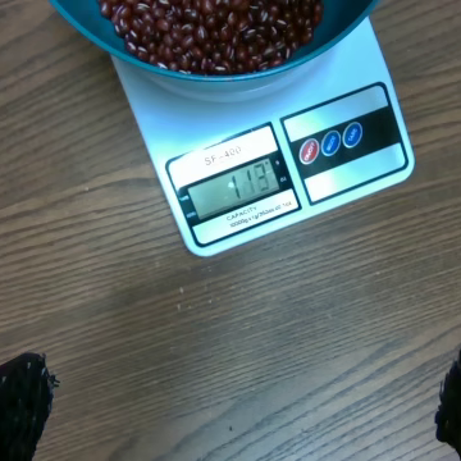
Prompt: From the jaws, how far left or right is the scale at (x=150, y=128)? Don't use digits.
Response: Left six centimetres

